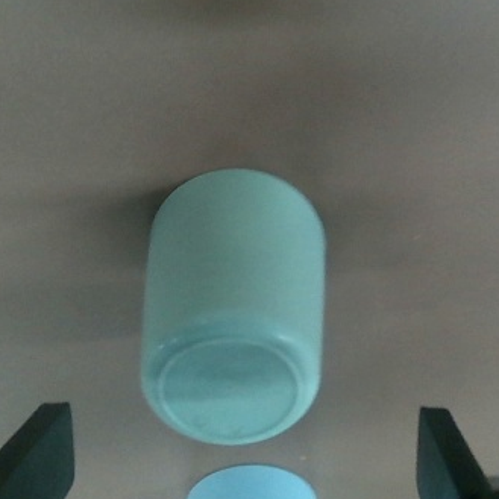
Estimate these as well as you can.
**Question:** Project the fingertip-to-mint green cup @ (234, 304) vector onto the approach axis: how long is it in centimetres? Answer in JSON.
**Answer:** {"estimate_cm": 1.5}

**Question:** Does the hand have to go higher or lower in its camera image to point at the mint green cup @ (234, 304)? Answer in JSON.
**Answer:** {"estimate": "up"}

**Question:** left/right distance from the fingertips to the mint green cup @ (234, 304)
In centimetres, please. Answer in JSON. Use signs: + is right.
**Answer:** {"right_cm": -0.6}

